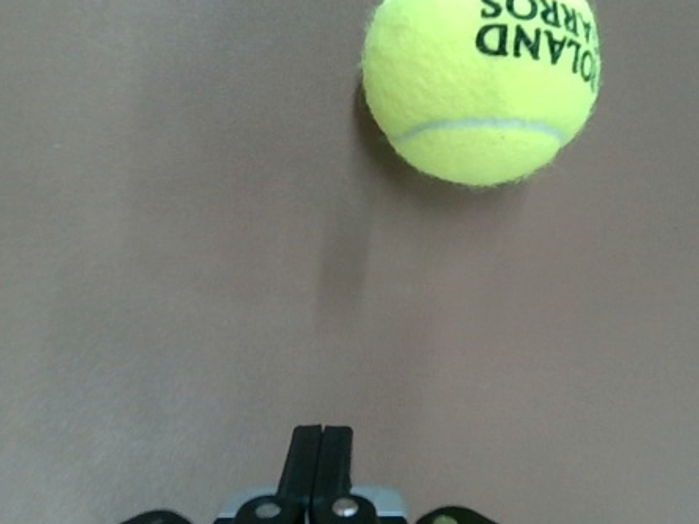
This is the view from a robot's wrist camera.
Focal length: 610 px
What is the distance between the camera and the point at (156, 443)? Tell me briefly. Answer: 208 millimetres, roughly.
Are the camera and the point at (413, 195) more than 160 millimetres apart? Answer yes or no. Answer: Yes.
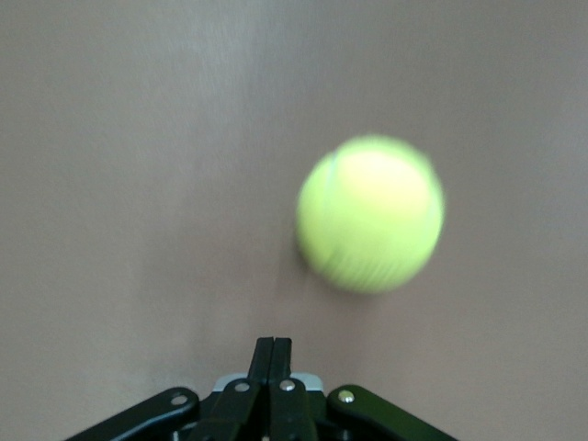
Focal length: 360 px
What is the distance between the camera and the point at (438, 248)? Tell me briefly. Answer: 211 millimetres, roughly.
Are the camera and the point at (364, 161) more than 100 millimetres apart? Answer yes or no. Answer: Yes.
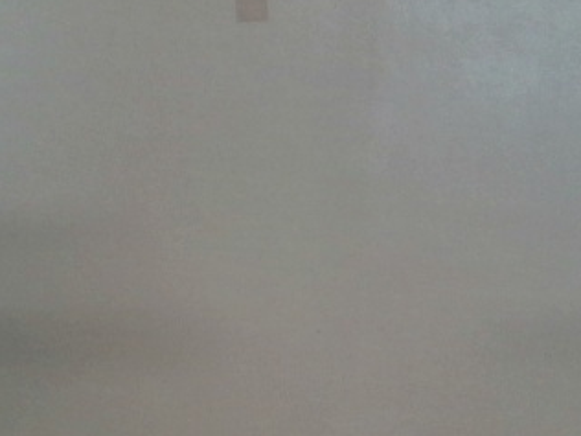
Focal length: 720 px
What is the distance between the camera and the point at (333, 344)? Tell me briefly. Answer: 576 millimetres, roughly.
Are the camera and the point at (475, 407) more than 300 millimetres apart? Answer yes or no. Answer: Yes.
